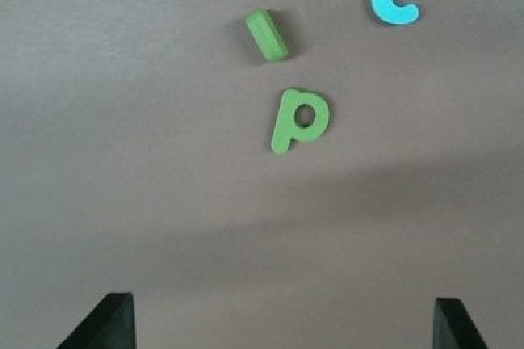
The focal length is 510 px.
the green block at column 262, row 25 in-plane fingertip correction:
Left by 1 inch / up by 4 inches.
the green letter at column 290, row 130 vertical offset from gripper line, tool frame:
Up by 2 inches.
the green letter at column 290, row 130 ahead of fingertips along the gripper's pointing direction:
4 inches.
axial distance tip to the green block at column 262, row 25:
3 inches.
